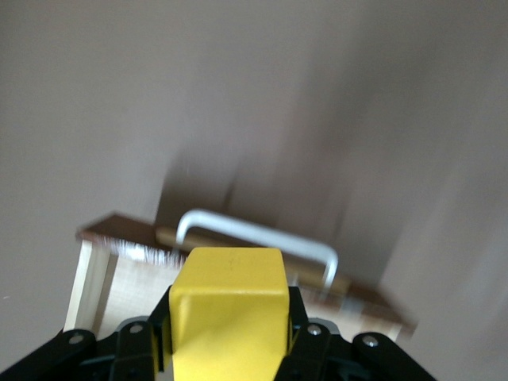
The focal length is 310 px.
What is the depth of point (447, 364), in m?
0.517
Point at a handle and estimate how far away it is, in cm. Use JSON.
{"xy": [309, 249], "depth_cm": 30.9}
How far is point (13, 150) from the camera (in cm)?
44.1
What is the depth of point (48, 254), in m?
0.474
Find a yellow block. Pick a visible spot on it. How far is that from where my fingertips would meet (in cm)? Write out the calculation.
Where the fingertips would meet: pixel (235, 303), depth ≈ 16.4 cm
Yellow block: pixel (228, 294), depth ≈ 13.3 cm
Forward = object depth − fingertip depth = 13.3 − 16.4 = -3.1 cm
Right of the fingertips ≈ -0.1 cm
Down from the fingertips ≈ -1.5 cm
Straight-line distance = √(forward² + right² + down²) = √((-3.1)² + (-0.1)² + (-1.5)²) = 3.4 cm
